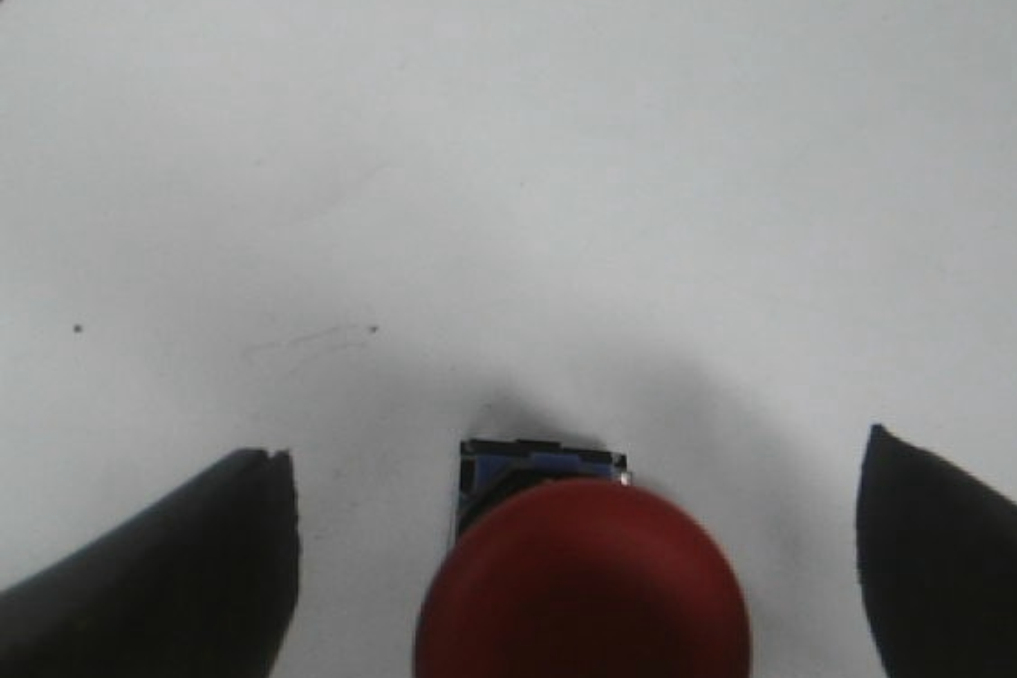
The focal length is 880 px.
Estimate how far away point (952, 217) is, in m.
0.194
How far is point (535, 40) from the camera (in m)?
0.183
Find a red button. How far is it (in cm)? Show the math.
Position in the image: (584, 649)
Endpoints: (419, 627), (748, 627)
Span in pixels = 748 - 419 = 329 px
Physical span ≈ 3.8 cm
Distance from the camera = focal length * physical span / span in pixels = 880 * 3.8 / 329 = 10.2 cm
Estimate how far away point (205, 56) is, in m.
0.172
